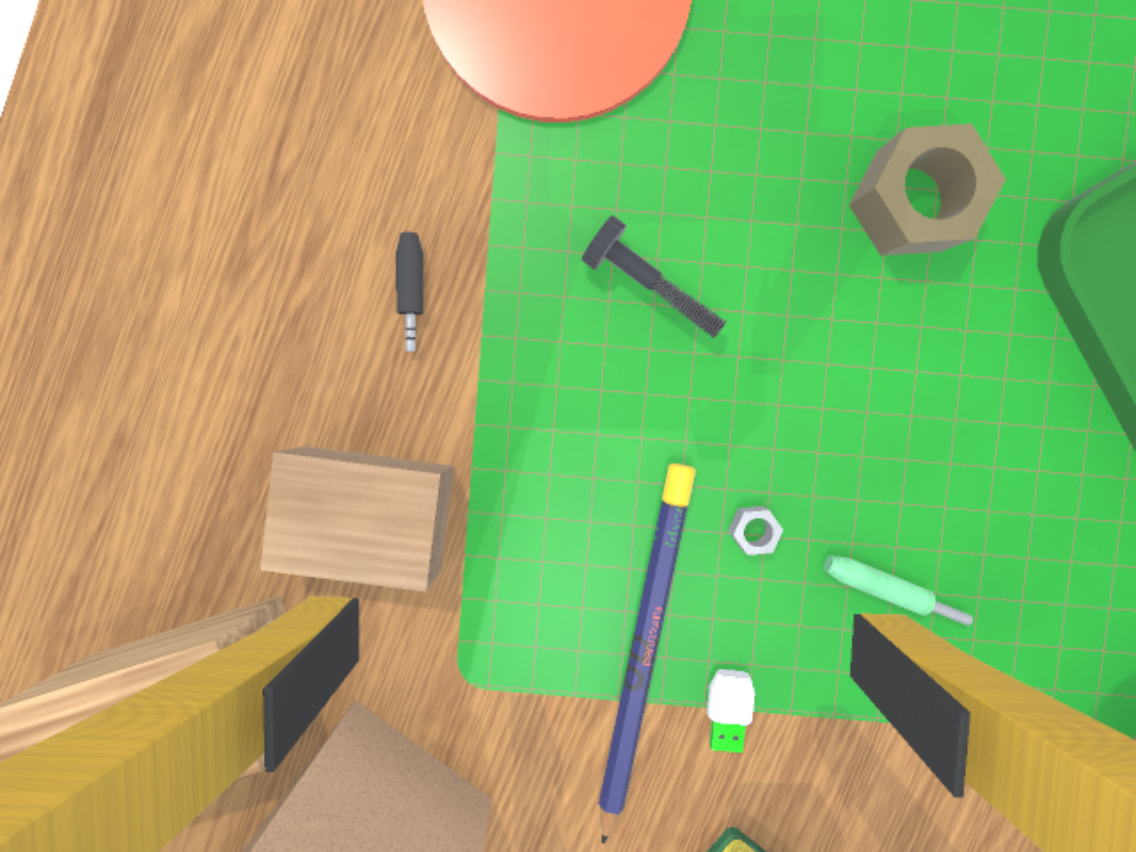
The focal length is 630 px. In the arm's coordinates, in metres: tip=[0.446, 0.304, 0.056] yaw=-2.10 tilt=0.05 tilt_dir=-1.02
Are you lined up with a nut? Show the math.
Nut: pixel (765, 540)
Going straight down, the gripper lands at: (586, 518)
Offset right in the image ≈ 0.067 m
Offset up in the image ≈ -0.005 m
Image right, in the arm's axes = (cos(yaw), sin(yaw)) = (cos(-2.10), sin(-2.10)) = (-0.505, -0.863)
Image up, in the arm's axes = (-sin(yaw), cos(yaw)) = (0.863, -0.505)
Move = offset right × image right + offset up × image up = 0.067 × (-0.505, -0.863) + (-0.005) × (0.863, -0.505) = (-0.038, -0.055) m
Target = tip + move = (0.446, 0.304) + (-0.038, -0.055) = (0.408, 0.249) m
Length of the move = √((-0.038)² + (-0.055)²) = 0.067 m
Lined up (within 0.02 m)? 0.067 ≥ 0.02, so no
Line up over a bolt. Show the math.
Bolt: pixel (646, 276)
Going straight down, the gripper lands at: (586, 518)
Offset right in the image ≈ 0.018 m
Offset up in the image ≈ 0.090 m
Image right, in the arm's axes = (cos(yaw), sin(yaw)) = (cos(-2.10), sin(-2.10)) = (-0.505, -0.863)
Image up, in the arm's axes = (-sin(yaw), cos(yaw)) = (0.863, -0.505)
Move = offset right × image right + offset up × image up = 0.018 × (-0.505, -0.863) + 0.090 × (0.863, -0.505) = (0.069, -0.061) m
Target = tip + move = (0.446, 0.304) + (0.069, -0.061) = (0.515, 0.243) m
Length of the move = √(0.069² + (-0.061)²) = 0.092 m
Lined up before moving (within 0.02 m)? 0.092 ≥ 0.02, so no
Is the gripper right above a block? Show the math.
Block: pixel (355, 517)
Going straight down, the gripper lands at: (586, 518)
Offset right in the image ≈ -0.081 m
Offset up in the image ≈ 0.004 m
Image right, in the arm's axes = (cos(yaw), sin(yaw)) = (cos(-2.10), sin(-2.10)) = (-0.505, -0.863)
Image up, in the arm's axes = (-sin(yaw), cos(yaw)) = (0.863, -0.505)
Move = offset right × image right + offset up × image up = -0.081 × (-0.505, -0.863) + 0.004 × (0.863, -0.505) = (0.044, 0.068) m
Target = tip + move = (0.446, 0.304) + (0.044, 0.068) = (0.490, 0.372) m
Length of the move = √(0.044² + 0.068²) = 0.081 m
Lined up (within 0.02 m)? 0.081 ≥ 0.02, so no
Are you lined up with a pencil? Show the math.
Pencil: pixel (645, 643)
Going straight down, the gripper lands at: (586, 518)
Offset right in the image ≈ 0.022 m
Offset up in the image ≈ -0.044 m
Image right, in the arm's axes = (cos(yaw), sin(yaw)) = (cos(-2.10), sin(-2.10)) = (-0.505, -0.863)
Image up, in the arm's axes = (-sin(yaw), cos(yaw)) = (0.863, -0.505)
Move = offset right × image right + offset up × image up = 0.022 × (-0.505, -0.863) + (-0.044) × (0.863, -0.505) = (-0.049, 0.003) m
Target = tip + move = (0.446, 0.304) + (-0.049, 0.003) = (0.397, 0.307) m
Length of the move = √((-0.049)² + 0.003²) = 0.049 m
Lined up (within 0.02 m)? 0.049 ≥ 0.02, so no
